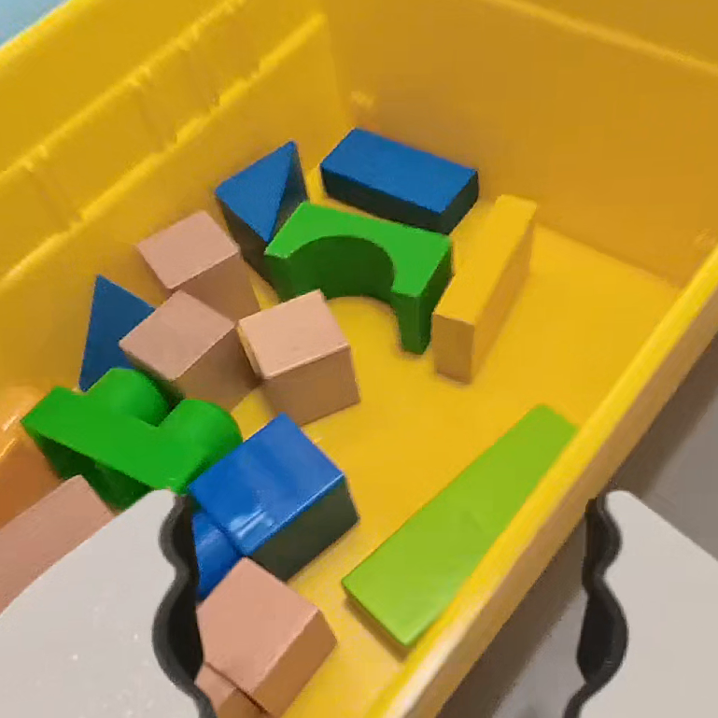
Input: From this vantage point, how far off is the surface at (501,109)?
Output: 0.303 m.
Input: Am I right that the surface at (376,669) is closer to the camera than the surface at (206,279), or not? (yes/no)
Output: Yes.
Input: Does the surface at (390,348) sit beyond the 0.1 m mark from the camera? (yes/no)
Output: Yes.
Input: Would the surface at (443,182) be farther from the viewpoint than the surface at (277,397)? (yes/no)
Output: Yes.
